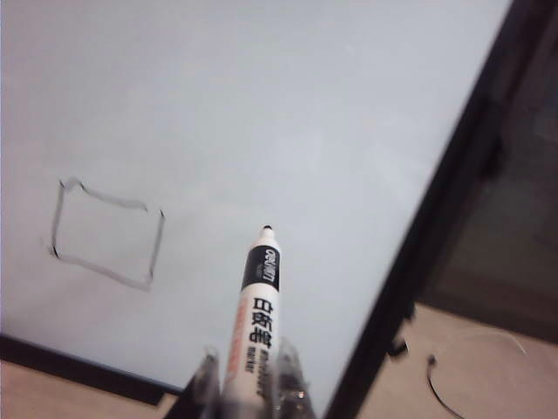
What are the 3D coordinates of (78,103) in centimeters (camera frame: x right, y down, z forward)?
(-22.0, -11.2, 42.7)

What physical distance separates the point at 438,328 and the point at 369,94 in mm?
1984

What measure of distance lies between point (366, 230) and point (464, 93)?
0.165 metres

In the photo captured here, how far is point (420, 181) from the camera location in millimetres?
407

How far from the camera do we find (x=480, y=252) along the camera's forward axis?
2115 mm

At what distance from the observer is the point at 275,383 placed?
0.271 feet

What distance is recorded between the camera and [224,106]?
405 millimetres

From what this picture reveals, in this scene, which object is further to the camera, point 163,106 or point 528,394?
point 528,394

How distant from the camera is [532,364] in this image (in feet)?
6.619

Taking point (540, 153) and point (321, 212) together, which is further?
point (540, 153)

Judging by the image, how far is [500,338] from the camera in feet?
7.098

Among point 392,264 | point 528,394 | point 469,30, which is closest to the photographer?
point 469,30

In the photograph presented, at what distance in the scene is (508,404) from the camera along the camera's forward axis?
1694mm

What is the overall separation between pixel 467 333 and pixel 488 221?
0.606 m

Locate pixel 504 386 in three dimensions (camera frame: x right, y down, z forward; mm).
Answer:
(999, 806, 1802)

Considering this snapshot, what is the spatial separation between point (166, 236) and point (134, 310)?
125 millimetres

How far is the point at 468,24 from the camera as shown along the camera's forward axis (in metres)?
0.349

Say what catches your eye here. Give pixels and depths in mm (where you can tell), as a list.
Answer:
- pen (259, 300)
- whiteboard (261, 106): 400 mm
- rectangle (106, 233): 484 mm
